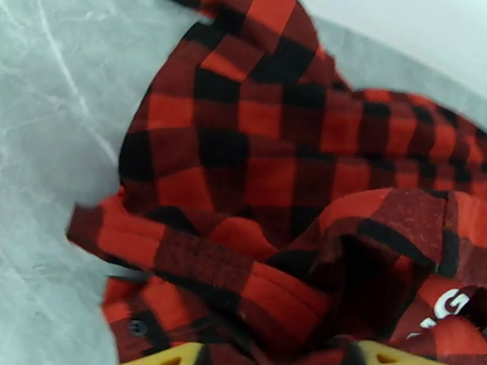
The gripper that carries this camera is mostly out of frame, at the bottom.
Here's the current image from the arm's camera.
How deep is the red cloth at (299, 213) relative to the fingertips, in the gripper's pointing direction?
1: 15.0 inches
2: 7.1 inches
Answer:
2
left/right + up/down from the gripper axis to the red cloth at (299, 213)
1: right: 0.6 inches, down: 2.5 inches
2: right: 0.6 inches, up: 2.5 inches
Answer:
1
